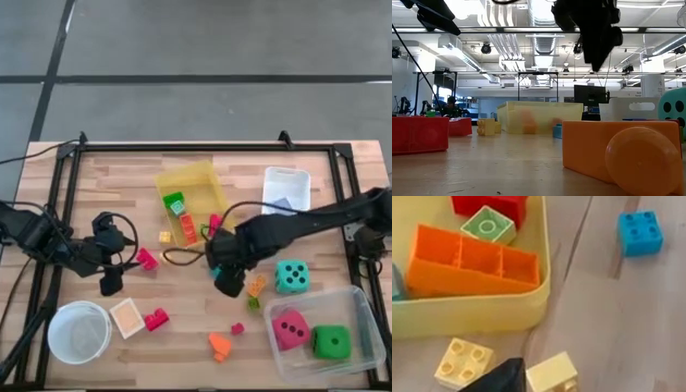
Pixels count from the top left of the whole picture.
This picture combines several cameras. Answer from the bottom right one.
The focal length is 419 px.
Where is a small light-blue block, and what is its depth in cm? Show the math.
Position in the image: (639, 232)
Edge pixels: (618, 234), (663, 234)
Size in the image = 663 - 618 = 45 px
Actual size ≈ 3.8 cm
Distance from the camera = focal length * actual size / size in the image = 419 * 3.8 / 45 = 35.4 cm
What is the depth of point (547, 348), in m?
0.323
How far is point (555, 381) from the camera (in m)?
0.279
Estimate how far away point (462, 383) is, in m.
0.288
